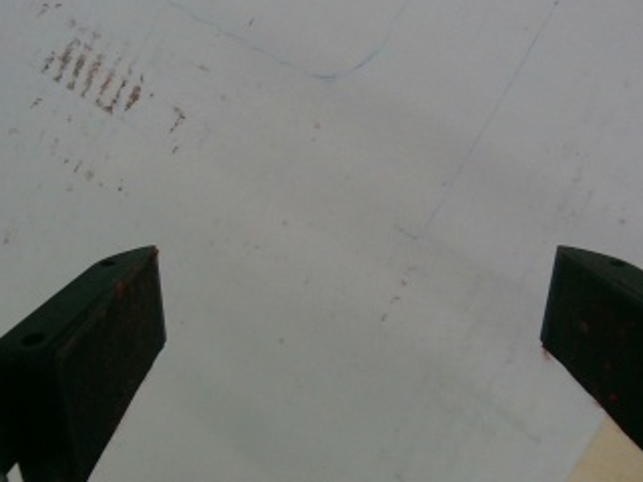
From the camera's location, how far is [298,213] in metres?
0.271

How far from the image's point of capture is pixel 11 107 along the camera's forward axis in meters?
0.305

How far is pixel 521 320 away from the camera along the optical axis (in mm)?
249

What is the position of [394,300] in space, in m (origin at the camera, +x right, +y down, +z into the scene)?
(0.043, 0.035, 0.259)

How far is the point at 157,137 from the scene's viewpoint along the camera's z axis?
0.288 meters

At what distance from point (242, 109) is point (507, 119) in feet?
0.535

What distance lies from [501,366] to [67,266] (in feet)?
0.922

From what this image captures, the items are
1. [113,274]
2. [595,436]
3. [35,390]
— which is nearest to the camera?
[35,390]

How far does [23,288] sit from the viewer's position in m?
0.292

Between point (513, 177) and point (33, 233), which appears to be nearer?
point (513, 177)

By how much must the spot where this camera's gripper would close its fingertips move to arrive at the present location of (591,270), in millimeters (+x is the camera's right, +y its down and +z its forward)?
(44, -1, -30)

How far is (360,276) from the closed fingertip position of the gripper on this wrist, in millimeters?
152

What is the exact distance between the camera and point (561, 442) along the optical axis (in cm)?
24.1

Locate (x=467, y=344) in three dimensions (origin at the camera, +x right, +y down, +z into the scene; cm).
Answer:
(8.3, 5.9, 25.2)

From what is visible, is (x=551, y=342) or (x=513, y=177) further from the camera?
(x=513, y=177)

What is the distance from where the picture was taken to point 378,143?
0.881ft

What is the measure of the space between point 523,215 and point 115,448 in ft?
0.948

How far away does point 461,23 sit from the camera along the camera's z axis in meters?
0.268

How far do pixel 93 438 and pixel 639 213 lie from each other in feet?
0.924

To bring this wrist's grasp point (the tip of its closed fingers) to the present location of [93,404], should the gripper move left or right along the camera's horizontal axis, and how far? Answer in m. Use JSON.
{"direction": "left", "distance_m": 0.042}

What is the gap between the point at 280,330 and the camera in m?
0.266

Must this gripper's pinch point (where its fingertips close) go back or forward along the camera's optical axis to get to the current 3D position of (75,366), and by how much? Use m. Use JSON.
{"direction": "back", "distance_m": 0.050}

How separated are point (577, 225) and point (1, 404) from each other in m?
0.270

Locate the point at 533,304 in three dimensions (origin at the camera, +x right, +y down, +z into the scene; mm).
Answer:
(120, 36, 249)

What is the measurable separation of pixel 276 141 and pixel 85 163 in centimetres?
13.4

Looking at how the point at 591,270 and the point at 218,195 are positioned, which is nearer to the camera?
the point at 591,270

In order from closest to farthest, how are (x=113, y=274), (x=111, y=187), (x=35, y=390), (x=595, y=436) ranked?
(x=35, y=390)
(x=113, y=274)
(x=595, y=436)
(x=111, y=187)
